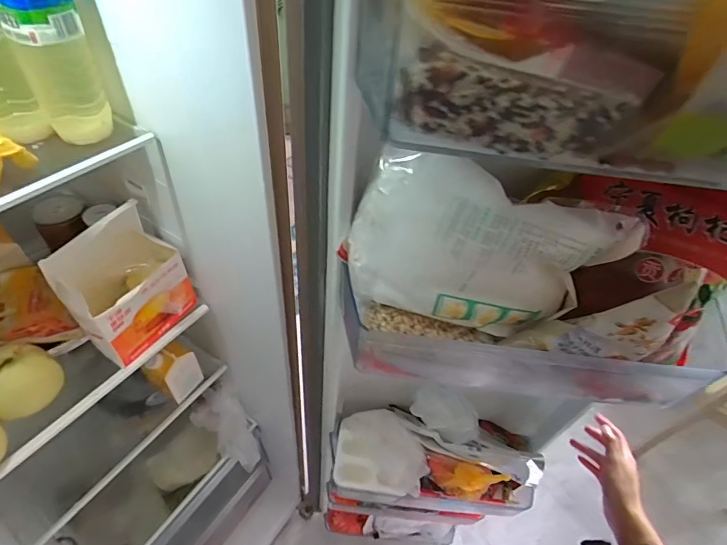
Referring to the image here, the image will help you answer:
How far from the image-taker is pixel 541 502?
55.99 inches

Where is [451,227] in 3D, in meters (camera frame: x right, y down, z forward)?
(0.068, -0.035, 0.319)

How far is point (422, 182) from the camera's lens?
32.5cm

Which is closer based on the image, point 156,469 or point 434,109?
point 434,109

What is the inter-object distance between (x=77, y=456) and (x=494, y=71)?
1.007 metres

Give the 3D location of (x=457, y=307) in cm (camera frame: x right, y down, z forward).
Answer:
(8.2, 3.0, 35.9)

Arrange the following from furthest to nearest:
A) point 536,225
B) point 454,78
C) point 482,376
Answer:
point 482,376 → point 536,225 → point 454,78

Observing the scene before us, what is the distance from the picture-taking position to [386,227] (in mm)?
352

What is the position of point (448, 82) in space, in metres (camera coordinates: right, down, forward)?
(0.042, -0.095, 0.205)

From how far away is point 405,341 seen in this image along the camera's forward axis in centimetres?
37.5

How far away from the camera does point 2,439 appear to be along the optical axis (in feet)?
1.672

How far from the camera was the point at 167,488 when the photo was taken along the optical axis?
3.388ft

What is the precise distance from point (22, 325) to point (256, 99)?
50.4 centimetres

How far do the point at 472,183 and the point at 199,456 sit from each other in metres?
1.082

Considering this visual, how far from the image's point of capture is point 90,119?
45.1cm

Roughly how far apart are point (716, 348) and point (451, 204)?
32.4 centimetres

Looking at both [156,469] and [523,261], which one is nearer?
[523,261]

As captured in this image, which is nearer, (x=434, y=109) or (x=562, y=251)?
(x=434, y=109)

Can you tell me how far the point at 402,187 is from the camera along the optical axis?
334mm

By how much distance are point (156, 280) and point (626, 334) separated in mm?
588

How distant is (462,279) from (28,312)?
24.95 inches

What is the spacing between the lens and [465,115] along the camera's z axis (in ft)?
0.710

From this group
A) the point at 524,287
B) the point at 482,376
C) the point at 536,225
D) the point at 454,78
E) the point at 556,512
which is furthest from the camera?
the point at 556,512
